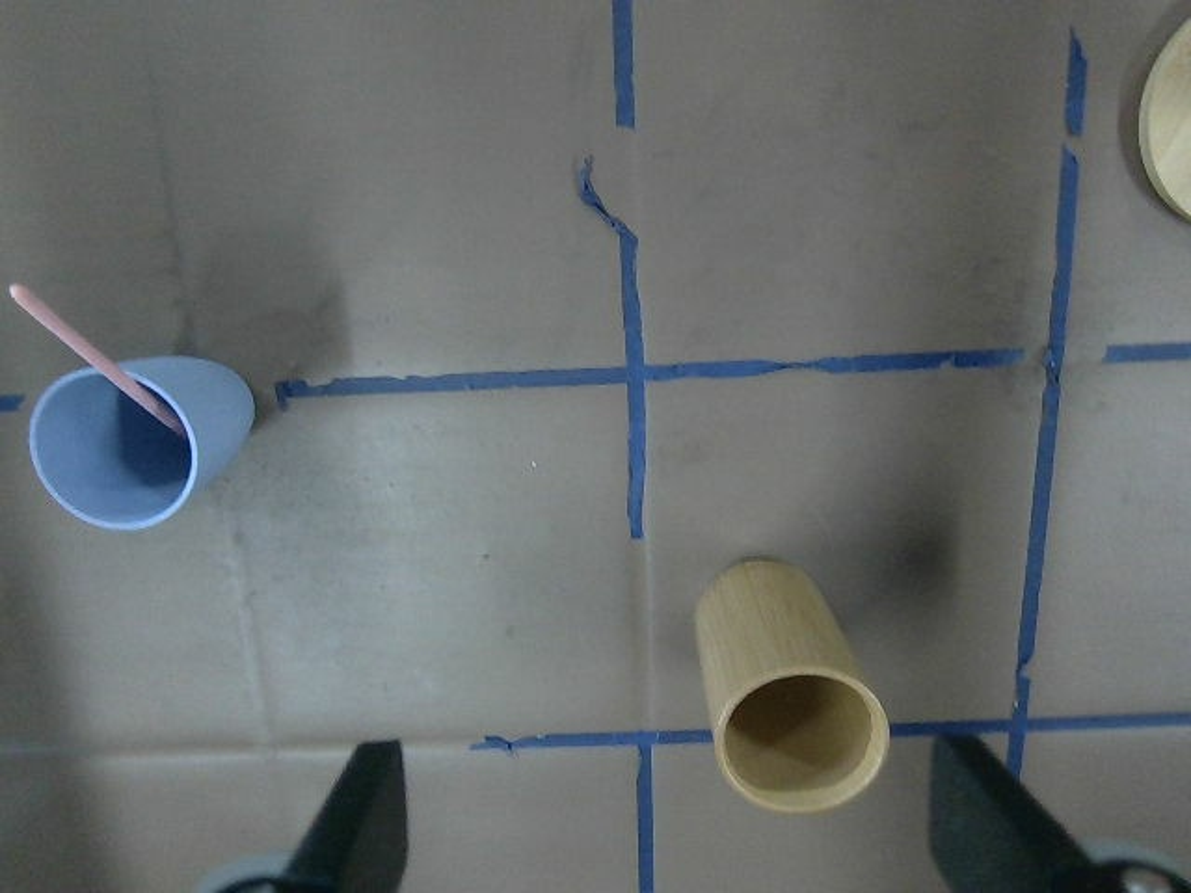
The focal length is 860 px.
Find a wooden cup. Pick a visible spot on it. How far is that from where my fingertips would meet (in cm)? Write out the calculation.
Where the fingertips would meet: pixel (664, 763), depth ~ 16.0 cm
Wooden cup: pixel (801, 730), depth ~ 46.5 cm
Ahead = object depth - fingertip depth = 46.5 - 16.0 = 30.5 cm
Right of the fingertips ~ 9.4 cm
Down from the fingertips ~ 9.7 cm
Straight-line distance = sqrt(ahead**2 + right**2 + down**2) = sqrt(30.5**2 + 9.4**2 + 9.7**2) = 33.4 cm
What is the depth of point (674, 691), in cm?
54.5
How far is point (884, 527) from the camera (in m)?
0.513
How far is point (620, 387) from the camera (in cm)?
49.4
